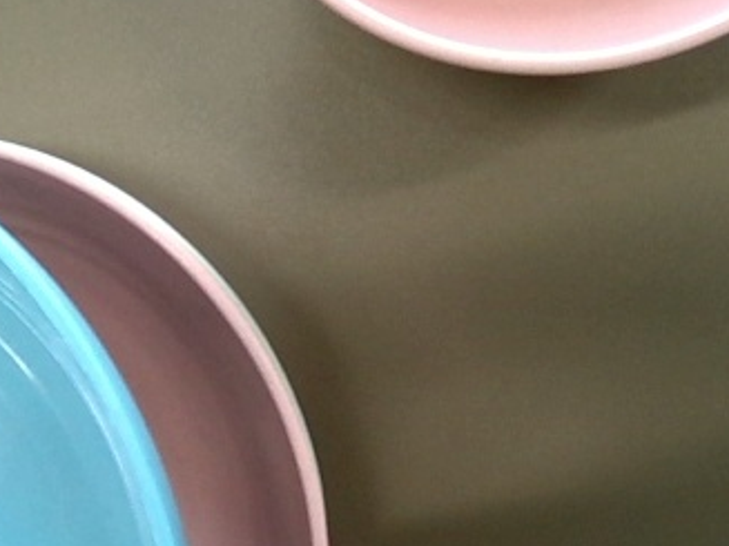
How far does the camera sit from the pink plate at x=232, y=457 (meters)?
0.212 meters.
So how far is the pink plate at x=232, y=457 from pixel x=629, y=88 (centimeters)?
13.1 centimeters.
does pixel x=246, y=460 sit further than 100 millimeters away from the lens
Yes.
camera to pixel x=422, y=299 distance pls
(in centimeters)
22.1 centimeters.
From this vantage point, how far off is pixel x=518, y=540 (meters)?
0.223 meters.
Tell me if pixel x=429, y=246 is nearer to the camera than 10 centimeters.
No.
